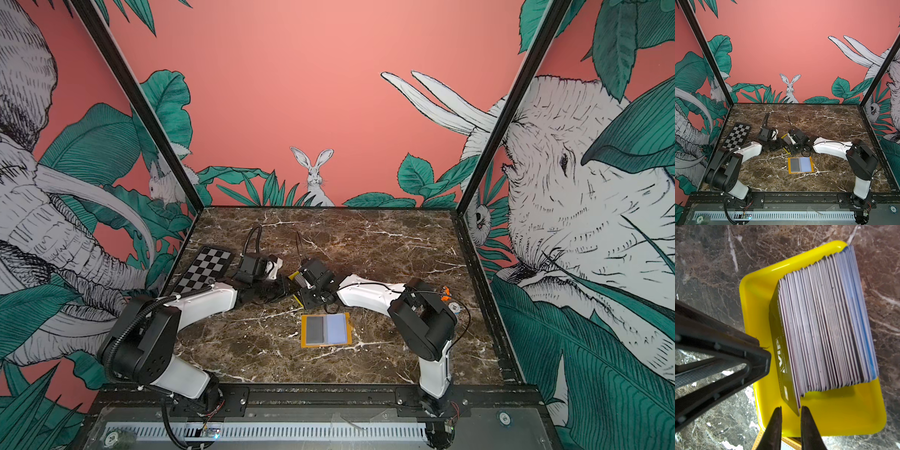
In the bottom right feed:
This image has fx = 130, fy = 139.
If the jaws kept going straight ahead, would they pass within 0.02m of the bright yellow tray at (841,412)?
no
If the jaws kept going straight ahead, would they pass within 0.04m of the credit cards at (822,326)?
no
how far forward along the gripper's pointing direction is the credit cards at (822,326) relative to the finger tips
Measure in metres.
about 0.022m
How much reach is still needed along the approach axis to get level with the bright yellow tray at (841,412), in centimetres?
about 0.7cm
